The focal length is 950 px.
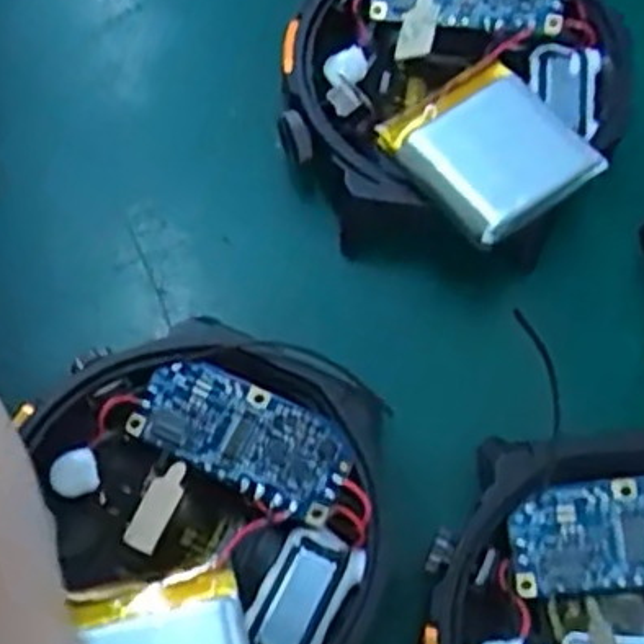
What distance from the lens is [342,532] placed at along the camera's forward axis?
112 millimetres

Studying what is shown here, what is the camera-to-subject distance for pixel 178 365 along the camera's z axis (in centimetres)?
11.8

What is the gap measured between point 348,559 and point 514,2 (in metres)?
0.084

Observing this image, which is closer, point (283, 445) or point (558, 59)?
point (283, 445)

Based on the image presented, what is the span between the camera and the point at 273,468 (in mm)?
114

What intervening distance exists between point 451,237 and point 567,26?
39mm

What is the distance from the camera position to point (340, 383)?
0.117 meters

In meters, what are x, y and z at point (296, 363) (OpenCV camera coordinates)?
(-0.003, 0.005, 0.118)

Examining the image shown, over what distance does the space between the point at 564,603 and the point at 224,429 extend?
0.045 m

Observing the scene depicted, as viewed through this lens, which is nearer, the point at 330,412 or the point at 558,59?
the point at 330,412

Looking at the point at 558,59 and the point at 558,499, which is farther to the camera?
the point at 558,59

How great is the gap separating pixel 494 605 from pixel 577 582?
10mm

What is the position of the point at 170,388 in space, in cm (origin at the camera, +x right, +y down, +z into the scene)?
(-1.9, 0.8, 11.9)

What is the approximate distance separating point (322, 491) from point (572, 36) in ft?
0.254

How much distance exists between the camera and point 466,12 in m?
0.144

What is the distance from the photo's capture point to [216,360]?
0.119 meters

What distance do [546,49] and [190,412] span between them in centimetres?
7.6

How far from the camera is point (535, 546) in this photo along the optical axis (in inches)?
4.37

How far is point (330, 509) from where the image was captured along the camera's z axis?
112mm

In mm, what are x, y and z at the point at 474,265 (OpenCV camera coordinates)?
(21, -8, 131)

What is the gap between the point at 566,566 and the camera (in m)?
0.111
